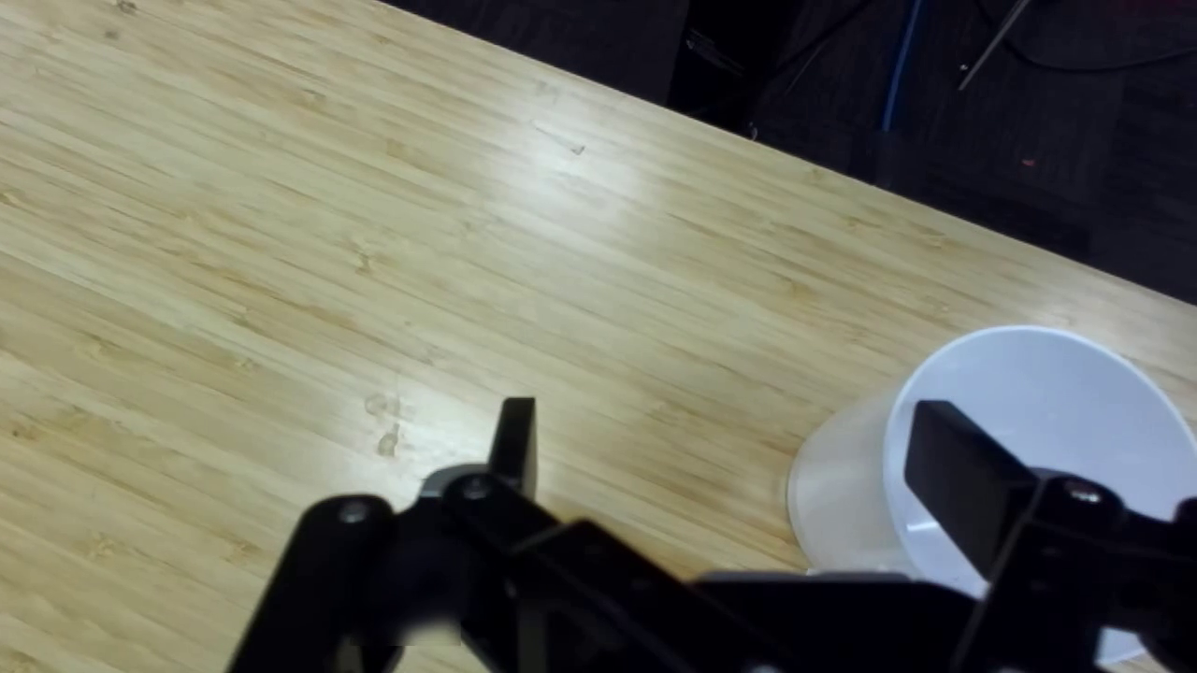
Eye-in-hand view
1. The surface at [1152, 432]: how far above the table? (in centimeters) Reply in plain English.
Its height is 8.3 cm.
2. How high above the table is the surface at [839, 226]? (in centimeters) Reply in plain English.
It's 0.0 cm up.
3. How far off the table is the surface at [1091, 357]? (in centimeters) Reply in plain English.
Its height is 8.4 cm.
